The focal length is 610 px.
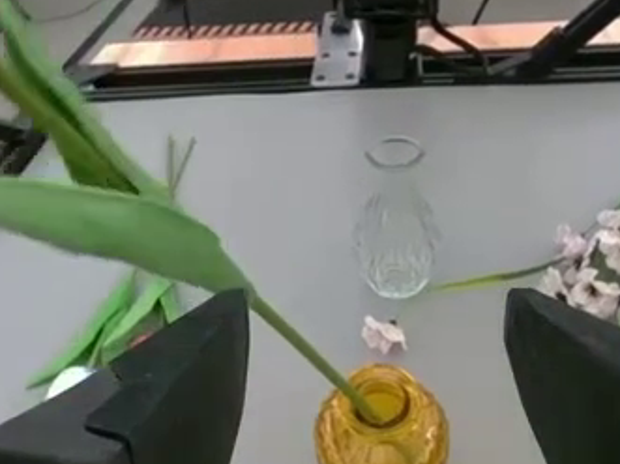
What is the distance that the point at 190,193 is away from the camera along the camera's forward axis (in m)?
0.54

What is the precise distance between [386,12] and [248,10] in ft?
8.60

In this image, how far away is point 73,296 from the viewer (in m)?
0.45

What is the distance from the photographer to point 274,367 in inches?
15.26

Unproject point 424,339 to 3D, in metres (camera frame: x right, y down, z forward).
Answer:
(0.074, 0.069, 0.392)

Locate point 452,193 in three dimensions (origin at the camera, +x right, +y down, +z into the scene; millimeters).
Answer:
(118, -32, 498)

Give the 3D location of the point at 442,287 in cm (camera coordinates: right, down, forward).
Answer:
(9.3, 3.8, 42.3)

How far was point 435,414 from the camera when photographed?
0.867ft

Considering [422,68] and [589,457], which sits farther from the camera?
[422,68]

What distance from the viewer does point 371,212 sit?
39.0 centimetres

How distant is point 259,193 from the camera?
527mm

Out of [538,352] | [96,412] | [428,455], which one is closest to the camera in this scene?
[96,412]

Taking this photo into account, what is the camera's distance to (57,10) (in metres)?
3.30

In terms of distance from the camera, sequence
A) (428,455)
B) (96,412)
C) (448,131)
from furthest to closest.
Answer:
(448,131) > (428,455) > (96,412)

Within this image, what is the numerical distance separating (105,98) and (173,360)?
0.67 m

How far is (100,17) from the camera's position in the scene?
3145 mm

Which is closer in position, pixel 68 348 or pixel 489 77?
pixel 68 348

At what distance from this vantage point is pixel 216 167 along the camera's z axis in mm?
563

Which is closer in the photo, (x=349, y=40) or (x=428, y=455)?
(x=428, y=455)

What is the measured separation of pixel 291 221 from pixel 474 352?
0.18 meters

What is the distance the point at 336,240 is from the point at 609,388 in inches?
15.63

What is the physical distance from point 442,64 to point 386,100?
79mm

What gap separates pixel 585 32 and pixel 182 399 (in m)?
0.61
